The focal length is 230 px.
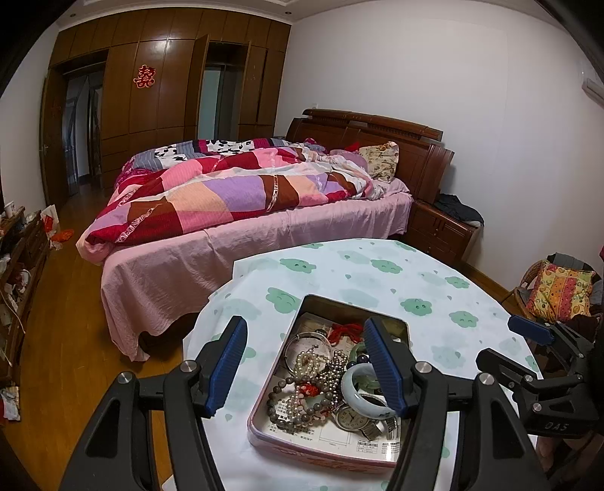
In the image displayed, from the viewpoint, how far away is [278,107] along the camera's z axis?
305.2 cm

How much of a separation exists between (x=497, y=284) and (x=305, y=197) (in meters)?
1.751

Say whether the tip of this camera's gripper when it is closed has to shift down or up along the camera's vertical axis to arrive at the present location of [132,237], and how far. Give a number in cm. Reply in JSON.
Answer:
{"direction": "up", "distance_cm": 11.4}

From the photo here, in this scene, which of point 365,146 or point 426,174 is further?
point 365,146

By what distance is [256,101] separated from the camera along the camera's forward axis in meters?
2.786

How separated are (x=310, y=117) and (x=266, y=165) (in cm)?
195.2

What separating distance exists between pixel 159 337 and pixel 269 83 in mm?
3561

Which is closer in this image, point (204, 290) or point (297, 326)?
point (297, 326)

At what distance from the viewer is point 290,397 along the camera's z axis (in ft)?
0.699

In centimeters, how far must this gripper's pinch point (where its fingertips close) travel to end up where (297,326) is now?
18.8

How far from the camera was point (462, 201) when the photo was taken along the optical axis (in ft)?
5.196

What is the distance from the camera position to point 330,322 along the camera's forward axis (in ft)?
1.057

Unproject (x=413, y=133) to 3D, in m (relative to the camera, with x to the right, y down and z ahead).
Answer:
(0.934, -1.087, 1.612)

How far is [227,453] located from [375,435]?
5.84 inches

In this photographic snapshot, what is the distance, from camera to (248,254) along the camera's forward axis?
888 millimetres

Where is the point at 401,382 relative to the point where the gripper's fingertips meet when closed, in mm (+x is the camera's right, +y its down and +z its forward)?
(35, 9, -60)

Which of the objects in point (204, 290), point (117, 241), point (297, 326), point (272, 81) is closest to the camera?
point (297, 326)

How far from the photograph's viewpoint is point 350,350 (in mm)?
288

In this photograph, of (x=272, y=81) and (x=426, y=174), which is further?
(x=272, y=81)

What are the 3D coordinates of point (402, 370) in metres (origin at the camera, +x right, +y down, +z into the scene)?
(0.037, 0.041, 0.075)

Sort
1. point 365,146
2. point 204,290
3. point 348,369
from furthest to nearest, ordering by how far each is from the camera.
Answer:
1. point 365,146
2. point 204,290
3. point 348,369

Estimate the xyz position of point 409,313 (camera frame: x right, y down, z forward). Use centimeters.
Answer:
(18.2, 9.2, 36.7)

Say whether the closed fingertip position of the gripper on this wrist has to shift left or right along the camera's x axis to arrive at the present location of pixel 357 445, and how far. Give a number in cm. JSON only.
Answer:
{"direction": "right", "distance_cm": 5.4}

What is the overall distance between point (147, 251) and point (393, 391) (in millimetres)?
795

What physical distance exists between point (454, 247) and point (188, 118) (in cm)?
325.4

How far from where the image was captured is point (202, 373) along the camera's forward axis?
7.1 cm

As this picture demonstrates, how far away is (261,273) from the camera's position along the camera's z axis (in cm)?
39.1
